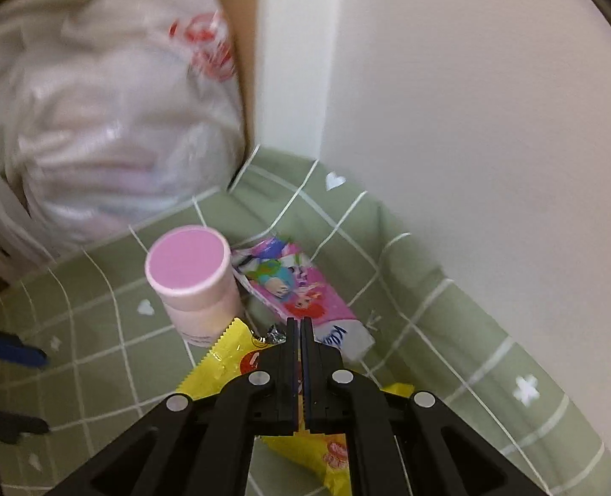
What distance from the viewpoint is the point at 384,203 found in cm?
15.5

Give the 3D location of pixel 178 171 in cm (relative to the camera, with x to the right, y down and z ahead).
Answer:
(-8.7, -5.4, 16.2)

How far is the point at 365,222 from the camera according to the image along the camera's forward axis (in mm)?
166

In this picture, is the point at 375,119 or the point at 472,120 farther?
the point at 375,119

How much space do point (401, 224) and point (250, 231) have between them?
0.369ft

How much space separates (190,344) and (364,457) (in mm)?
147

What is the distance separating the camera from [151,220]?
0.509ft

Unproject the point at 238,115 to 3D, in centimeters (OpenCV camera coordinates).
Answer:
(-5.1, -10.5, 18.2)

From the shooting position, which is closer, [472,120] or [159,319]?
[472,120]

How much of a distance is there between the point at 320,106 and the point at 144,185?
13.6 centimetres

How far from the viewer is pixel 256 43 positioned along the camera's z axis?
0.464 ft

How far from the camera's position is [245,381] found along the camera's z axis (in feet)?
0.24

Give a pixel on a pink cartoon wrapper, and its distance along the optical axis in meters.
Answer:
(295,292), 0.178 meters

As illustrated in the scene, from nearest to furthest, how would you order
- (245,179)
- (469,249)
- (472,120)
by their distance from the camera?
(472,120)
(469,249)
(245,179)

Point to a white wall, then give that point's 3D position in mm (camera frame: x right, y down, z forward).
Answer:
(465,124), at (74, -58, 95)

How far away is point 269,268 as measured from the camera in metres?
0.19

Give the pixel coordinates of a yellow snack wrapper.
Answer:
(227, 358)

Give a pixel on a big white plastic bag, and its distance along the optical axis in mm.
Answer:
[104, 116], 98 mm

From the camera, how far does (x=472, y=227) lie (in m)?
0.11

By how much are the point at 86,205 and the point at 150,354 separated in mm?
109

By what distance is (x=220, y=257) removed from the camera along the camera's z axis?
13.2cm

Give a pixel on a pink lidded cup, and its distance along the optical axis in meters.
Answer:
(193, 281), 0.123 meters
